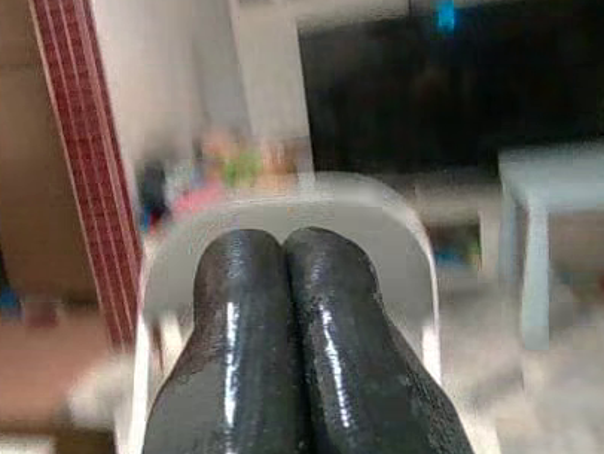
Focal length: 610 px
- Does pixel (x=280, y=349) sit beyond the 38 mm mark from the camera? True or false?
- true
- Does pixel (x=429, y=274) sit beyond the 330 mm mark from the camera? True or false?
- true
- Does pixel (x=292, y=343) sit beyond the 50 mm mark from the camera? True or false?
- true
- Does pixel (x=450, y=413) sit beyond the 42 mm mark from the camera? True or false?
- true
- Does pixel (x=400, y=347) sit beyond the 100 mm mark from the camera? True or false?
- false
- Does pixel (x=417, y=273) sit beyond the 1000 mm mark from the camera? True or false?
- false
